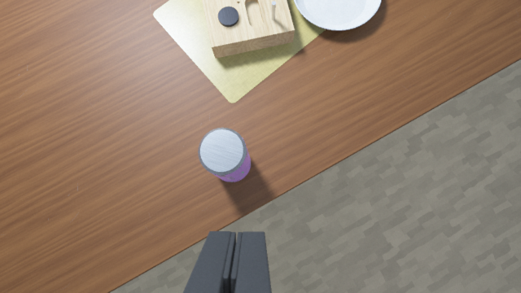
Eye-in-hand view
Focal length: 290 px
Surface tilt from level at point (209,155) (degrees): 0°
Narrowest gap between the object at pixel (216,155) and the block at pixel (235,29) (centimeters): 17.0 cm
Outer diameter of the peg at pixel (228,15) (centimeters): 3.8 cm
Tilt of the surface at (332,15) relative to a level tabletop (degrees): 0°
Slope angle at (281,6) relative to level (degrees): 0°
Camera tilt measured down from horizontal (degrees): 78°
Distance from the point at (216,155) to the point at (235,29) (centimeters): 25.6 cm
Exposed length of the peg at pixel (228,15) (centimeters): 0.6 cm
